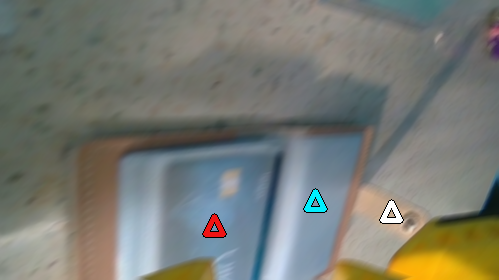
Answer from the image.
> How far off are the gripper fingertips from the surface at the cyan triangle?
around 9cm
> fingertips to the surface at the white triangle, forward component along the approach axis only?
around 11cm
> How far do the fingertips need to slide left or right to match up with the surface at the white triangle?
right: 8cm
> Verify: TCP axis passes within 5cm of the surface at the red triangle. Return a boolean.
true
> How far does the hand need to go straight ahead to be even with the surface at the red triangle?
around 3cm
